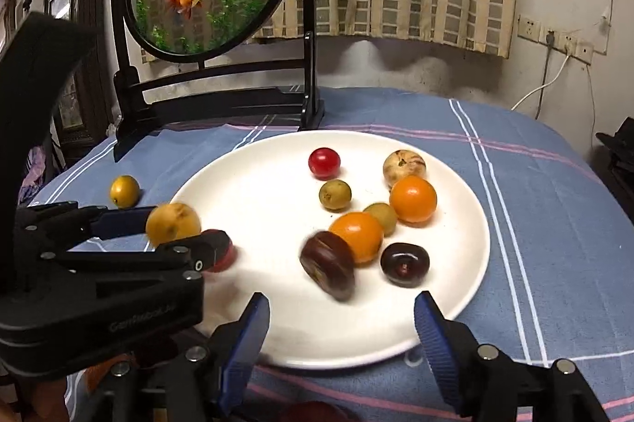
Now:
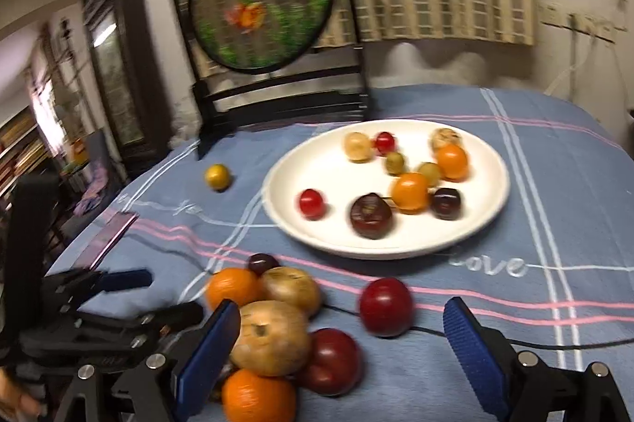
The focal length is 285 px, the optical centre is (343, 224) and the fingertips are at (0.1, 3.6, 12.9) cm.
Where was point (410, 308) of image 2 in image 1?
out of view
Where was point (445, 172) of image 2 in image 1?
[403, 215]
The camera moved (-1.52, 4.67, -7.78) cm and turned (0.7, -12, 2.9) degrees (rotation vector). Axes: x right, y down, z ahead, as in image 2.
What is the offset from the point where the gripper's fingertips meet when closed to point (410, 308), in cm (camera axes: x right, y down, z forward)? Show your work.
Match in image 1: out of view, so can't triangulate
Depth ≈ 17.1 cm
Right of the camera ≈ 4.2 cm
Down from the camera ≈ 5.3 cm
Offset = (right, down, depth) − fingertips = (4.2, 5.3, 17.1) − (0.1, 3.6, 12.9) = (4.1, 1.7, 4.2) cm
Between the fingers? no
